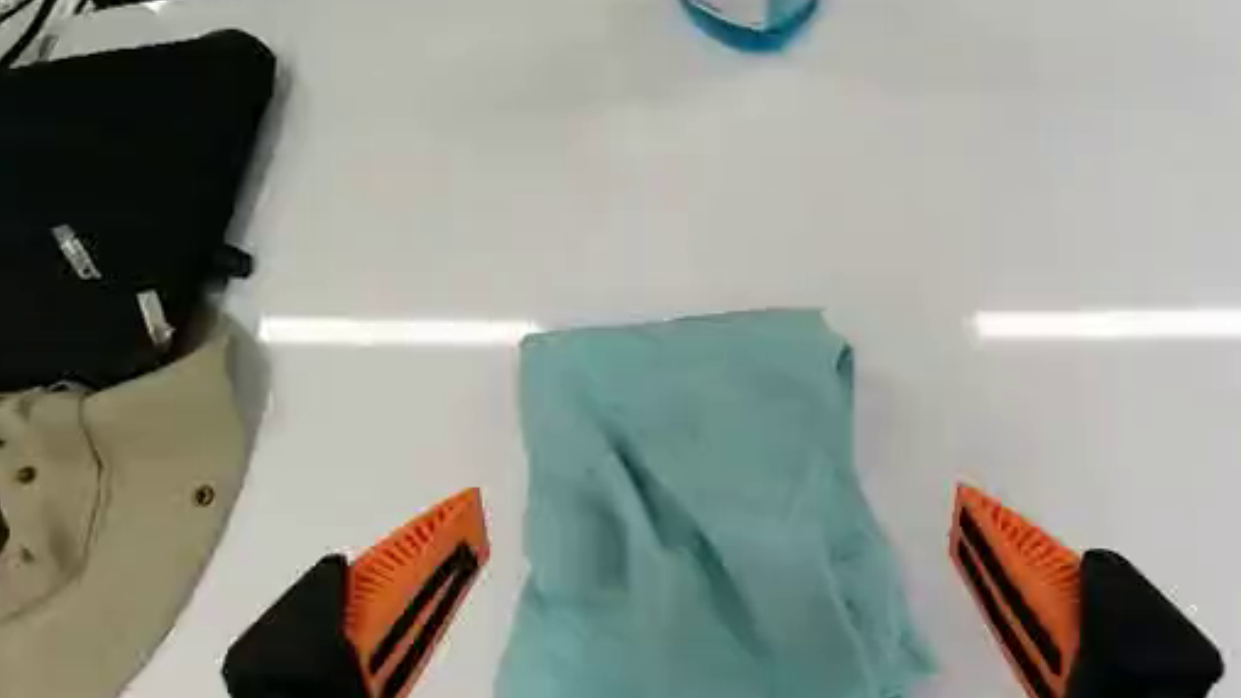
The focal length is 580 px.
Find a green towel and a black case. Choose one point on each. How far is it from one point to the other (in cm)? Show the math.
Green towel: pixel (713, 645), depth ~ 25.1 cm
Black case: pixel (108, 148), depth ~ 37.3 cm
Offset in the image plane ~ 47.6 cm
Depth offset = 37.3 - 25.1 = 12.2 cm
Straight-line distance = sqrt(offset in the image plane**2 + depth offset**2) = sqrt(47.6**2 + 12.2**2) = 49.1 cm
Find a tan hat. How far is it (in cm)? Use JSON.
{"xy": [113, 483], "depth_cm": 32.6}
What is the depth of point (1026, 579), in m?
0.14
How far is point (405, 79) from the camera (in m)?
0.42
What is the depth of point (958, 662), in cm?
26.2
